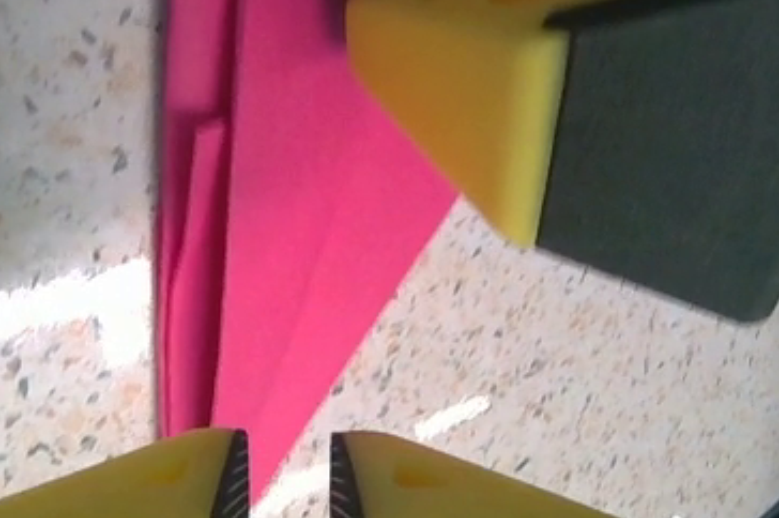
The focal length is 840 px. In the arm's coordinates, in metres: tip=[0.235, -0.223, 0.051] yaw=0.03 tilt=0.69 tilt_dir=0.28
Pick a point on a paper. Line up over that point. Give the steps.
Paper: at (300, 227)
Spot straight below the gripper: (115, 321)
Offset right in the image ~ 0.033 m
Offset up in the image ~ 0.007 m
Image right, in the arm's axes = (cos(yaw), sin(yaw)) = (cos(0.03), sin(0.03)) = (1.000, 0.030)
Image up, in the arm's axes = (-sin(yaw), cos(yaw)) = (-0.030, 1.000)
Move = offset right * image right + offset up * image up = 0.033 * (1.000, 0.030) + 0.007 * (-0.030, 1.000) = (0.033, 0.008) m
Target = tip + move = (0.235, -0.223) + (0.033, 0.008) = (0.268, -0.215) m
Length of the move = sqrt(0.033**2 + 0.008**2) = 0.034 m
Lined up to begin with (within 0.02 m)? 0.034 >= 0.02, so no
